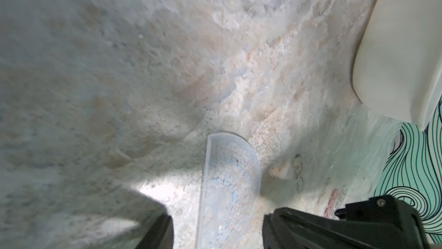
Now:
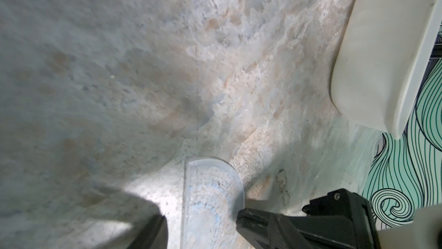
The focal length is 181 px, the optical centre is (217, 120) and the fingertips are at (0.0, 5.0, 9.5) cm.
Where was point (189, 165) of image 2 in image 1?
[210, 138]
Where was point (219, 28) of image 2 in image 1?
out of view
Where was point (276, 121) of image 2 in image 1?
[296, 103]
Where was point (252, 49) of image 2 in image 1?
[277, 22]
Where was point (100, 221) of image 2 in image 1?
[125, 183]
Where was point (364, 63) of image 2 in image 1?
[392, 45]
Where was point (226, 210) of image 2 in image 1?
[243, 189]
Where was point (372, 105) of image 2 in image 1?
[398, 93]
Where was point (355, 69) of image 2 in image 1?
[382, 52]
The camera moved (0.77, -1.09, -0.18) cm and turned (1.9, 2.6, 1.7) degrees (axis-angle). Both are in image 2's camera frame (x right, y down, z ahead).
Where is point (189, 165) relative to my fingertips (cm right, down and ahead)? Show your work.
Match in image 1: (210, 138)
Lens distortion: small, but non-square pixels can throw off triangulation
Depth ≈ 10.4 cm
Right of the camera ≈ -1.6 cm
Down from the camera ≈ 2.4 cm
Offset = (right, down, depth) - fingertips = (-1.6, 2.4, 10.4) - (0.0, 5.0, 9.5) = (-1.6, -2.6, 0.9) cm
Between the fingers? no
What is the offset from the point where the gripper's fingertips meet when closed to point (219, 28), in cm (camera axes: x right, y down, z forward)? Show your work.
Match in image 1: out of view, so can't triangulate
Depth ≈ 9.7 cm
Right of the camera ≈ 0.1 cm
Down from the camera ≈ -4.6 cm
Offset = (right, down, depth) - fingertips = (0.1, -4.6, 9.7) - (0.0, 5.0, 9.5) = (0.1, -9.6, 0.2) cm
Between the fingers? no
